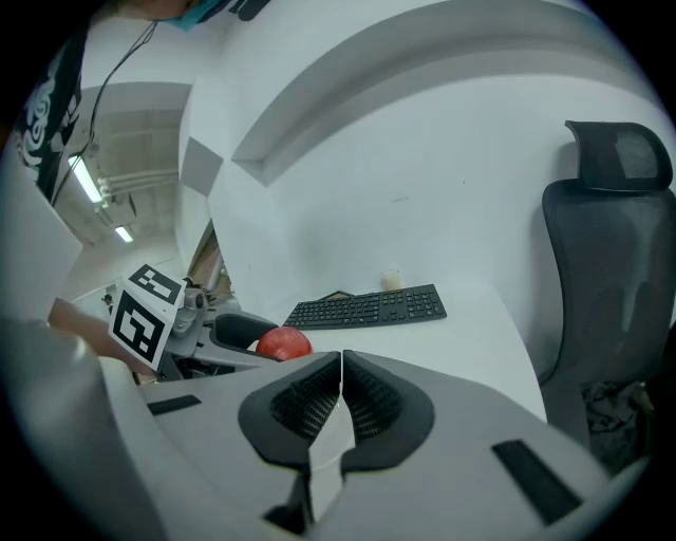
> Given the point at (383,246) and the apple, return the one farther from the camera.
the point at (383,246)
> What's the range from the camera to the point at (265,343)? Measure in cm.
18.1 centimeters
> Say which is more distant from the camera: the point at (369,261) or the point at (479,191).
the point at (369,261)
